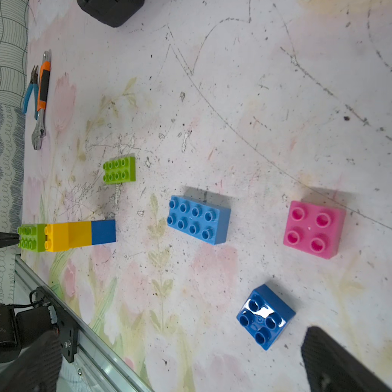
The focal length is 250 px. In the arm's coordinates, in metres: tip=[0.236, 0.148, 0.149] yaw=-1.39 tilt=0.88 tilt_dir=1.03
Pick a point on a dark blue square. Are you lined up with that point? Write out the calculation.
Dark blue square: pixel (264, 315)
Spot straight below the gripper: (301, 280)
Offset right in the picture ≈ -0.022 m
Offset up in the picture ≈ -0.025 m
Picture right, in the arm's axes = (cos(yaw), sin(yaw)) = (cos(-1.39), sin(-1.39)) = (0.180, -0.984)
Picture up, in the arm's axes = (-sin(yaw), cos(yaw)) = (0.984, 0.180)
Move = offset right × picture right + offset up × picture up = -0.022 × (0.180, -0.984) + (-0.025) × (0.984, 0.180) = (-0.029, 0.017) m
Target = tip + move = (0.236, 0.148) + (-0.029, 0.017) = (0.207, 0.165) m
Distance to move = √((-0.029)² + 0.017²) = 0.034 m
Lined up (within 0.02 m)? 0.034 ≥ 0.02, so no
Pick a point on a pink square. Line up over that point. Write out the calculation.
Pink square: pixel (314, 229)
Spot straight below the gripper: (301, 280)
Offset right in the picture ≈ 0.016 m
Offset up in the picture ≈ 0.038 m
Picture right, in the arm's axes = (cos(yaw), sin(yaw)) = (cos(-1.39), sin(-1.39)) = (0.180, -0.984)
Picture up, in the arm's axes = (-sin(yaw), cos(yaw)) = (0.984, 0.180)
Move = offset right × picture right + offset up × picture up = 0.016 × (0.180, -0.984) + 0.038 × (0.984, 0.180) = (0.040, -0.009) m
Target = tip + move = (0.236, 0.148) + (0.040, -0.009) = (0.276, 0.139) m
Distance to move = √(0.040² + (-0.009)²) = 0.041 m
Lined up before moving (within 0.02 m)? 0.041 ≥ 0.02, so no
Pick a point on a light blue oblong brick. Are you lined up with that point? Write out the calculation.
Light blue oblong brick: pixel (197, 219)
Spot straight below the gripper: (301, 280)
Offset right in the picture ≈ -0.087 m
Offset up in the picture ≈ 0.044 m
Picture right, in the arm's axes = (cos(yaw), sin(yaw)) = (cos(-1.39), sin(-1.39)) = (0.180, -0.984)
Picture up, in the arm's axes = (-sin(yaw), cos(yaw)) = (0.984, 0.180)
Move = offset right × picture right + offset up × picture up = -0.087 × (0.180, -0.984) + 0.044 × (0.984, 0.180) = (0.028, 0.094) m
Target = tip + move = (0.236, 0.148) + (0.028, 0.094) = (0.264, 0.242) m
Distance to move = √(0.028² + 0.094²) = 0.098 m
Lined up (within 0.02 m)? 0.098 ≥ 0.02, so no
